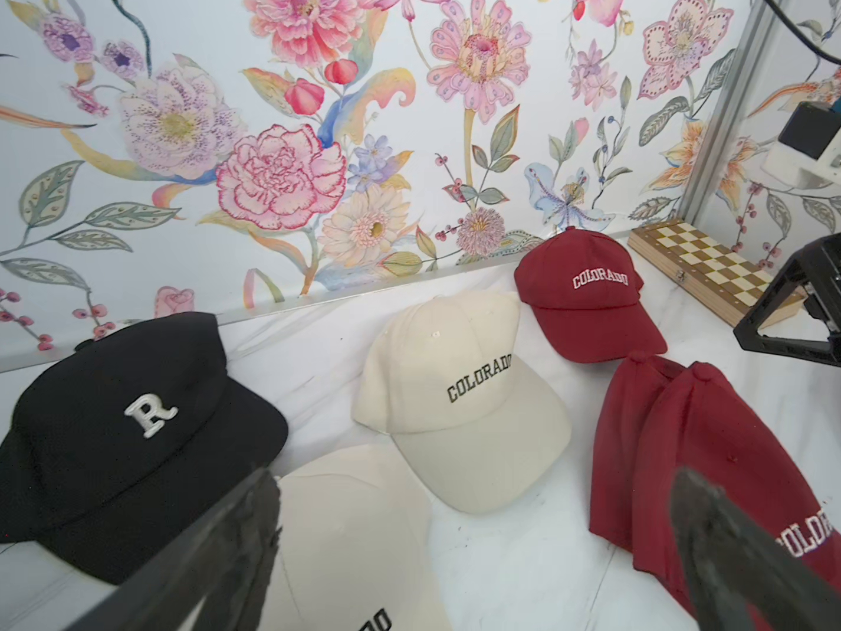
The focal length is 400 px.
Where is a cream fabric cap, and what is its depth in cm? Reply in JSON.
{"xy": [475, 420], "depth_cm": 40.6}
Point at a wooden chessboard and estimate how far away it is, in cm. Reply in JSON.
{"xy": [726, 283], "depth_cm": 60.1}
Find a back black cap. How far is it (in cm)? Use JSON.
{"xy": [137, 435], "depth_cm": 34.0}
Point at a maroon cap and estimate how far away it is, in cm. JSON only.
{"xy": [577, 278], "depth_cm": 54.0}
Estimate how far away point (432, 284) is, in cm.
60.8
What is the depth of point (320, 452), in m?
0.392
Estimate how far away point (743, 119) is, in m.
0.724
